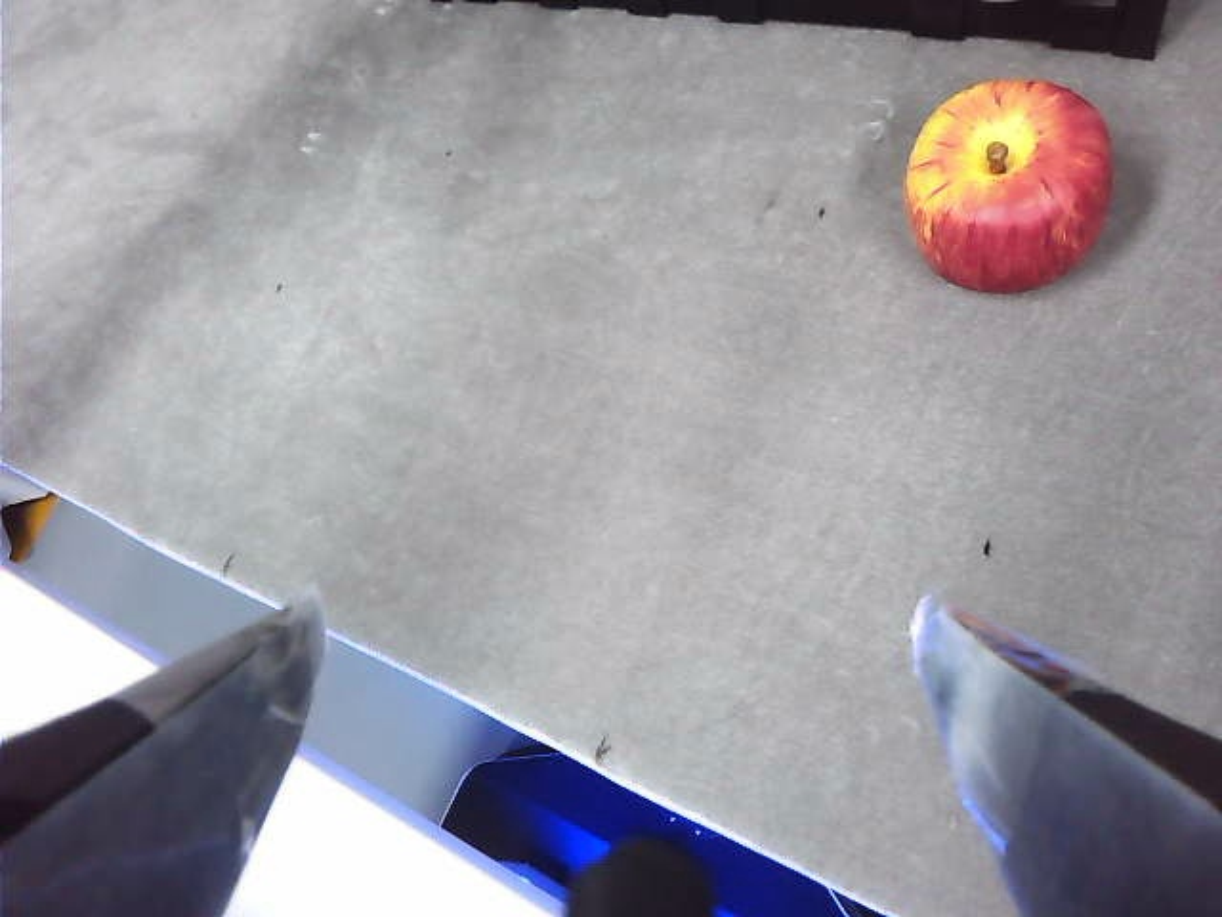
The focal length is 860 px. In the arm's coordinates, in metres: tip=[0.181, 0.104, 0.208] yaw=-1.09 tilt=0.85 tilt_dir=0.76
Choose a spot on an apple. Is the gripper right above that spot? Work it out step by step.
Apple: at (1007, 182)
Going straight down, the gripper lands at: (793, 759)
Offset right in the picture ≈ 0.095 m
Offset up in the picture ≈ 0.176 m
Picture right, in the arm's axes = (cos(yaw), sin(yaw)) = (cos(-1.09), sin(-1.09)) = (0.462, -0.887)
Picture up, in the arm's axes = (-sin(yaw), cos(yaw)) = (0.887, 0.462)
Move = offset right * picture right + offset up * picture up = 0.095 * (0.462, -0.887) + 0.176 * (0.887, 0.462) = (0.200, -0.003) m
Goal = tip + move = (0.181, 0.104) + (0.200, -0.003) = (0.381, 0.101) m
Length of the move = sqrt(0.200^2 + (-0.003)^2) = 0.200 m
Lined up (within 0.02 m)? 0.200 >= 0.02, so no
